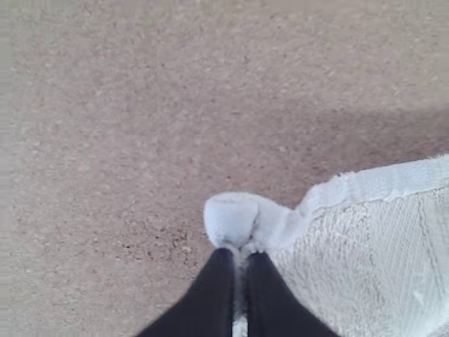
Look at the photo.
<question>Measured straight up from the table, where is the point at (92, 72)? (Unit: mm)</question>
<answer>about 0 mm</answer>
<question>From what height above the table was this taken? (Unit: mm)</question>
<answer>about 123 mm</answer>
